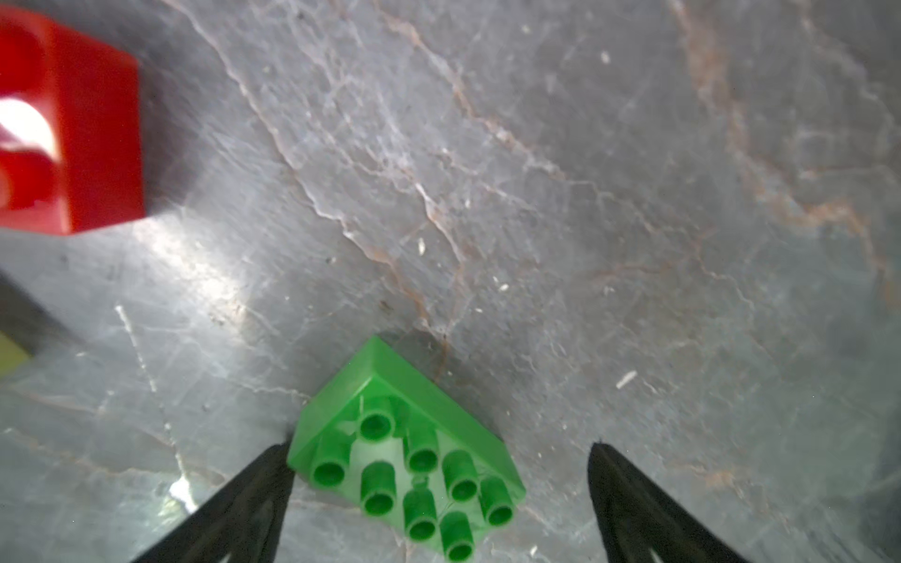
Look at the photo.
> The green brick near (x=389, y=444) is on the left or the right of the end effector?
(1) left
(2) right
1
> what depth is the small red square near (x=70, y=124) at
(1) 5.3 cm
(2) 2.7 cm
1
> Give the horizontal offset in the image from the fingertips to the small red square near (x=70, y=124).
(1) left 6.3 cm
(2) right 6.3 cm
1
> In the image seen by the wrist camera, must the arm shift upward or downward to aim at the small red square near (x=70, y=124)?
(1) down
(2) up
2
